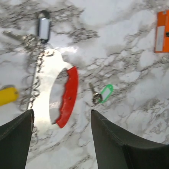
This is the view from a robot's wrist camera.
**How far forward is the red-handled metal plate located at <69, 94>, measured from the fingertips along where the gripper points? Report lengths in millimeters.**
97mm.

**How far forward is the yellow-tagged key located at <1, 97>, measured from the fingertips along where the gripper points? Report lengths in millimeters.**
55mm.

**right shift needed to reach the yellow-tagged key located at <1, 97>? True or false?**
False.

